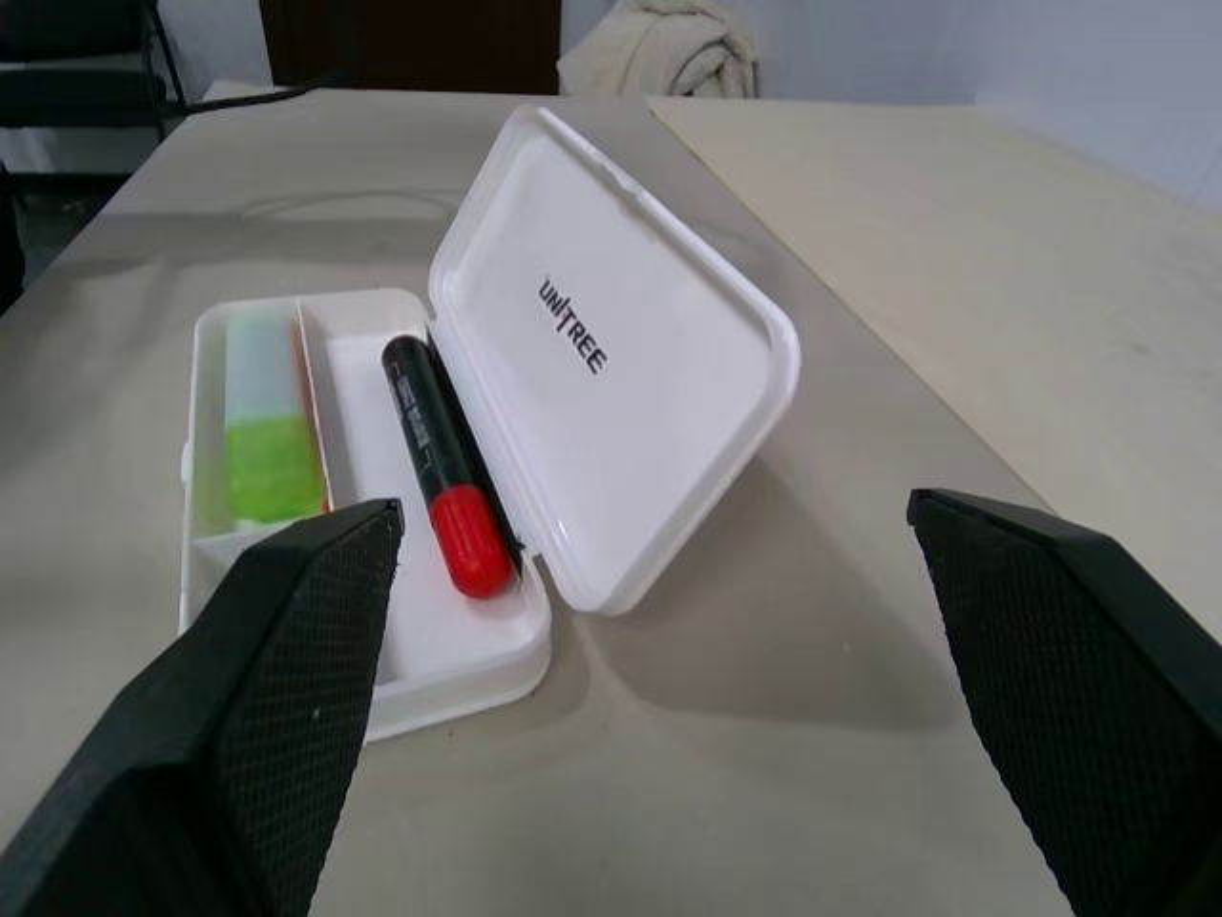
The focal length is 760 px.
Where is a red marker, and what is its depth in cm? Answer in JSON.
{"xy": [461, 511], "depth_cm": 22.5}
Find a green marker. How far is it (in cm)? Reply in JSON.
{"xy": [273, 469], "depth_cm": 23.1}
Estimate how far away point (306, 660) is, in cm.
6.9
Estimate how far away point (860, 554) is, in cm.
25.2
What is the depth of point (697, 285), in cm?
19.7
